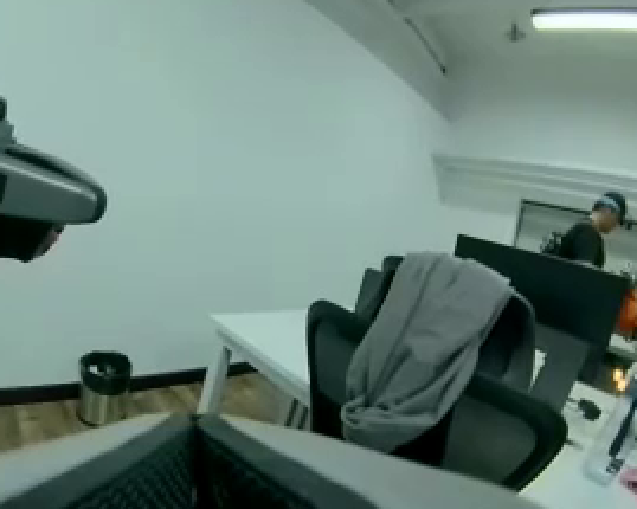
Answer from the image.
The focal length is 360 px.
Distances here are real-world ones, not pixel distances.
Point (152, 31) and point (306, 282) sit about 6.8 feet from each other.
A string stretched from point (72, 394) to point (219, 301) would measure 3.5 feet.
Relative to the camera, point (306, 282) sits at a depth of 9.5 feet.
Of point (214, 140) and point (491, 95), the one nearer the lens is point (214, 140).
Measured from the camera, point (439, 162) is 14.7 feet away.
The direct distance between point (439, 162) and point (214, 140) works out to 10.9 feet.
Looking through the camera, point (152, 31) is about 5.0 feet away.
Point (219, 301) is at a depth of 7.3 feet.
